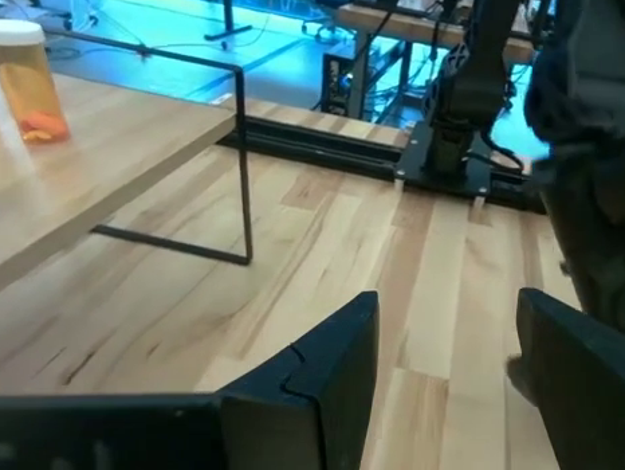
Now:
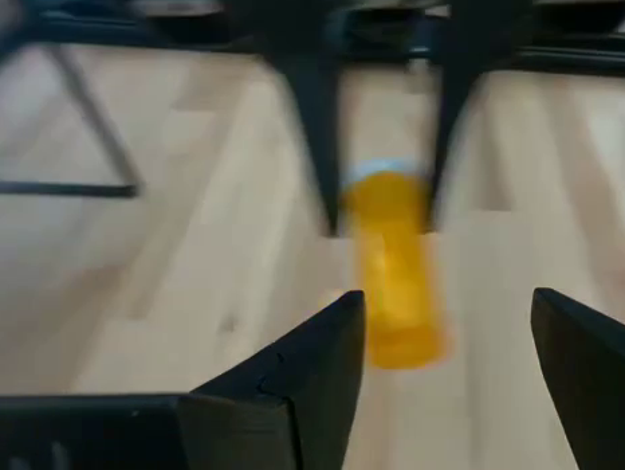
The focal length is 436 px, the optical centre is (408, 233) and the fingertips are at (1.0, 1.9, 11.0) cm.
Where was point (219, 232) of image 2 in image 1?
[307, 305]
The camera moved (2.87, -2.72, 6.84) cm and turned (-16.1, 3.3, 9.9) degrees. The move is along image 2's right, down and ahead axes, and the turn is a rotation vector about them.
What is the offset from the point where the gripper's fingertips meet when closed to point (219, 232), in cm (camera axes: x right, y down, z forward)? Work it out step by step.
Same point in image 1: (307, 305)
Lens distortion: small
Without the rotation = (307, 305) rotated by (16.1, -3.3, -9.9) degrees = (285, 201)
Shift in x = 285 - 219 = 66 px
Pixels from centre = 285 - 408 = -123 px
Depth = (focal length * move right - pixels from centre * move ahead) / shift = (436 * 2.87 - (-123) * 6.84) / 66 = (1251.32 - (-841.32)) / 66 = 2092.64 / 66 = 31.7 cm
Right of the camera = (x - centre x) * depth / focal length = (219 - 408) * 31.7 / 436 = -13.7 cm
Down from the camera = (y - centre y) * depth / focal length = (232 - 233) * 31.7 / 436 = -0.1 cm
From the fingertips = (right, down, depth) - fingertips = (-13.7, -0.1, 31.7) - (1.0, 1.9, 11.0) = (-14.7, -2.0, 20.7) cm
Between the fingers? no
